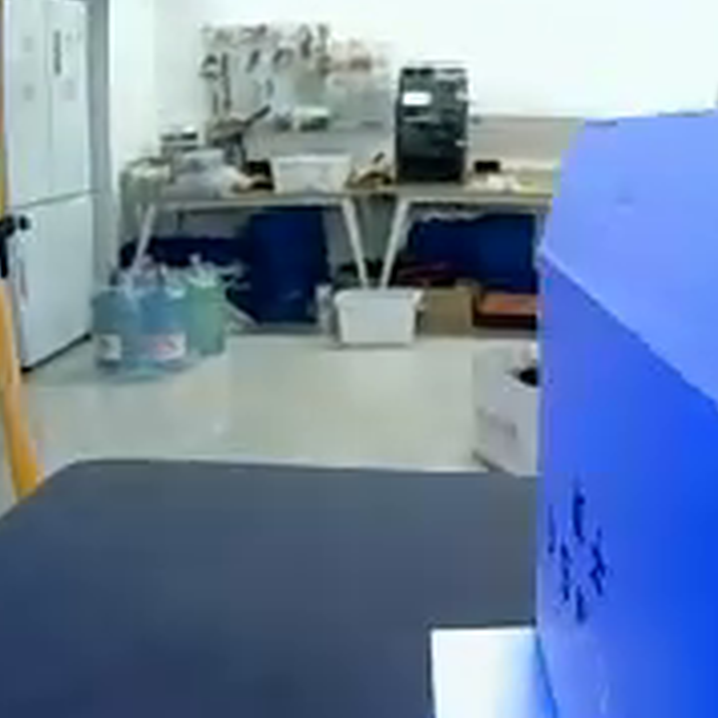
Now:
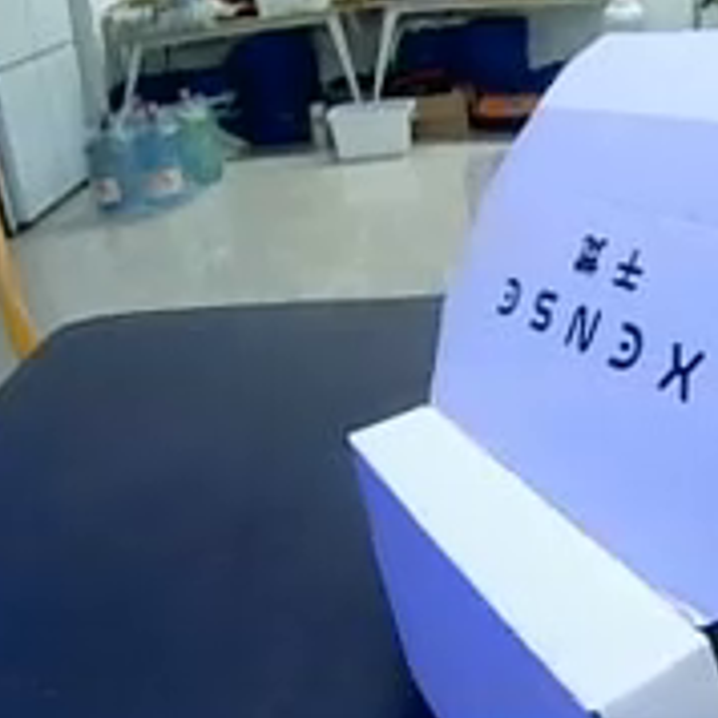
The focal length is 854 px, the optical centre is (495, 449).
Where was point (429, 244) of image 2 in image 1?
[432, 436]
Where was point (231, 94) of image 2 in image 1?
[241, 266]
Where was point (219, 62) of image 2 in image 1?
[232, 233]
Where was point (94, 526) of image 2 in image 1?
[103, 669]
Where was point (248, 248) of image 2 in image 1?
[246, 422]
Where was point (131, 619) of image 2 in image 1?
out of view
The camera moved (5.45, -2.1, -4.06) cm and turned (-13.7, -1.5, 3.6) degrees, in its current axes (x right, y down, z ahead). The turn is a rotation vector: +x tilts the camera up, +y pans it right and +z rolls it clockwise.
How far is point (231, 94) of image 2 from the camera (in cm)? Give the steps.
Same point in image 1: (241, 266)
Lens distortion: too large to triangulate
Estimated depth ≈ 418.2 cm
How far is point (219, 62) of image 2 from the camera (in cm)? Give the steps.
Same point in image 1: (232, 233)
Lens distortion: too large to triangulate
Estimated depth ≈ 419.6 cm
